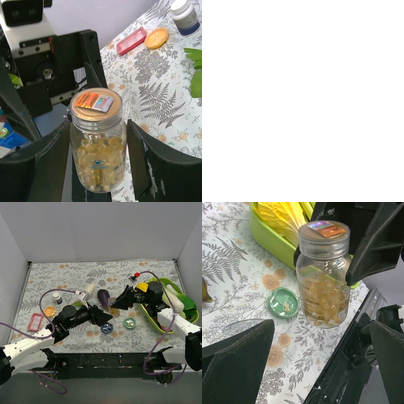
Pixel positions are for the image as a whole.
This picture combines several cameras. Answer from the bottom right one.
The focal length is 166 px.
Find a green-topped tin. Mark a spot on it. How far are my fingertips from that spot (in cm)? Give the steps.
Where the fingertips would meet: pixel (322, 324), depth ≈ 14.9 cm
Green-topped tin: pixel (284, 302), depth ≈ 38.3 cm
Ahead = object depth - fingertip depth = 38.3 - 14.9 = 23.4 cm
Right of the fingertips ≈ -9.0 cm
Down from the fingertips ≈ -2.3 cm
Total distance = √(ahead² + right² + down²) = √(23.4² + (-9.0)² + (-2.3)²) = 25.2 cm
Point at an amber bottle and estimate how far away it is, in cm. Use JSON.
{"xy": [323, 286], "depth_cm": 13.2}
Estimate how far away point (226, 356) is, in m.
0.080
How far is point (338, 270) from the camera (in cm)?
12.7
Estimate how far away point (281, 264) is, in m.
0.441
